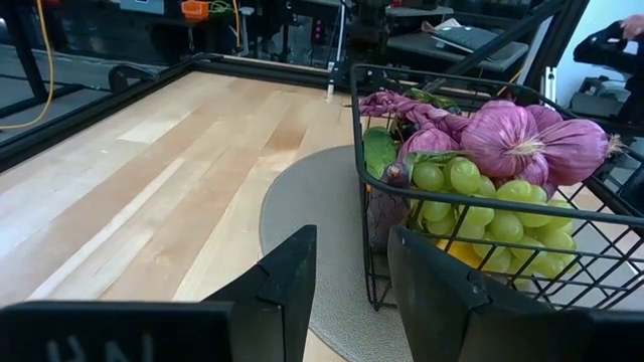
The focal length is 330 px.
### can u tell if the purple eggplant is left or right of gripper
right

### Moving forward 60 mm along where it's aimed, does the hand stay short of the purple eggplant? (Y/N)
Y

